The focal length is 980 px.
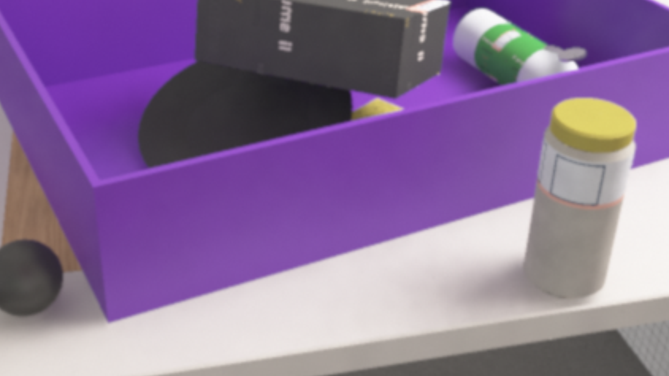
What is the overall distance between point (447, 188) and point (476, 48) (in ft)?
0.936

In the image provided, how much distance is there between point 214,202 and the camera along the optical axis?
0.712 m

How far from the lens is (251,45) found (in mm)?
857

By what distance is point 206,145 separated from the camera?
3.007 ft

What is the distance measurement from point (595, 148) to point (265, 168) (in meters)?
0.236

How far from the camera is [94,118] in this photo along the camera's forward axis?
3.198 ft

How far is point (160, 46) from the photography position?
1071 millimetres

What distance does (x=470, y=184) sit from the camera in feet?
2.738

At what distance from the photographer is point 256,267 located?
0.764 m

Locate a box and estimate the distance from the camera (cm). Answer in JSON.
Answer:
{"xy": [322, 34], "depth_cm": 82.7}

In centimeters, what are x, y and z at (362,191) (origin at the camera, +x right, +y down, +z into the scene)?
(2.2, 0.2, 77.8)

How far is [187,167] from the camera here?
685 mm

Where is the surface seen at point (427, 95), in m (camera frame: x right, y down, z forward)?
(0.098, -0.098, 1.039)
